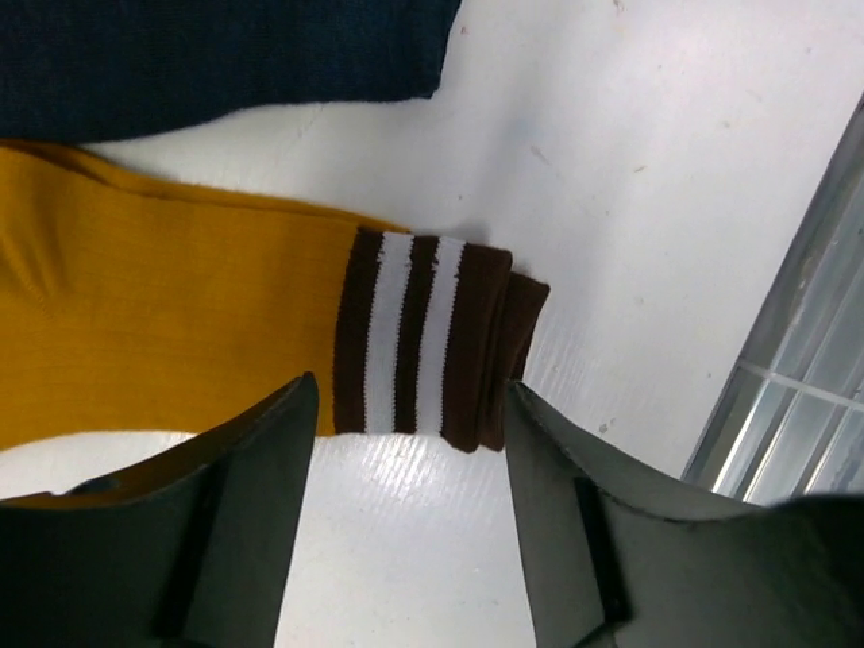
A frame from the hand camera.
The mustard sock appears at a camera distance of 0.175 m.
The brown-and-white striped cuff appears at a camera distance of 0.193 m.
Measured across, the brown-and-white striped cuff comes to 0.069 m.
